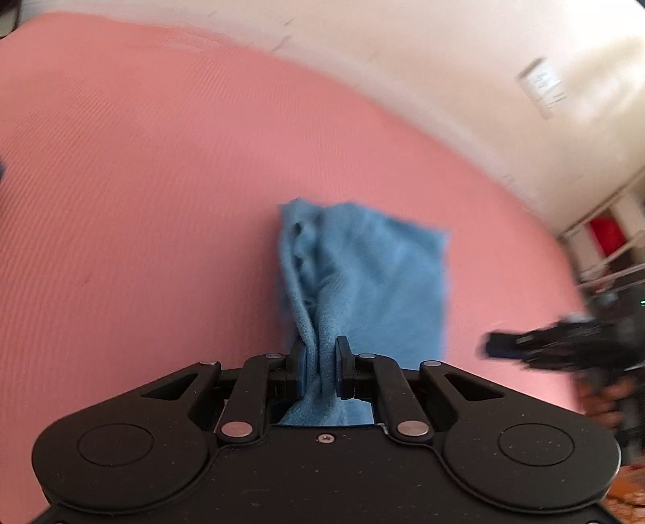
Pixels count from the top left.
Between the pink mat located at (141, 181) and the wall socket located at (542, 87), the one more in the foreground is the pink mat.
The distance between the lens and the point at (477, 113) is 61.0 centimeters.
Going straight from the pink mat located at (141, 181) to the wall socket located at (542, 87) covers 87.5 centimeters.
